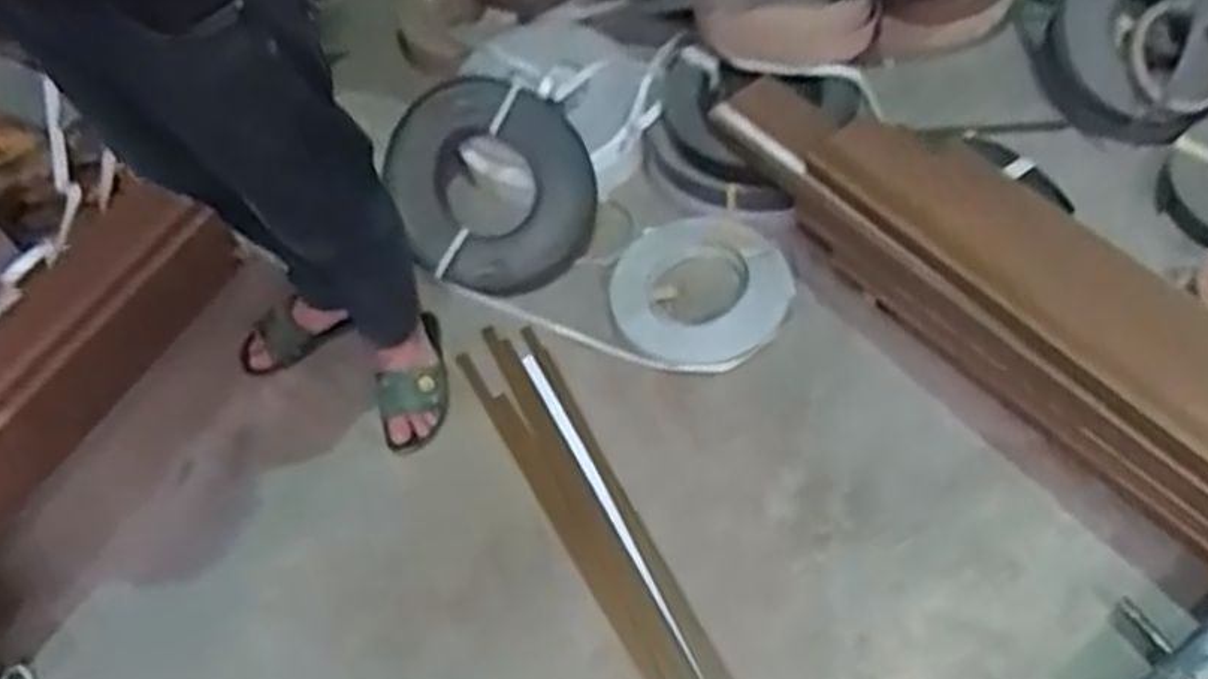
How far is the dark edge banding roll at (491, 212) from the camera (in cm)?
167.9
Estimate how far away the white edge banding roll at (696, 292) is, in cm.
161.9
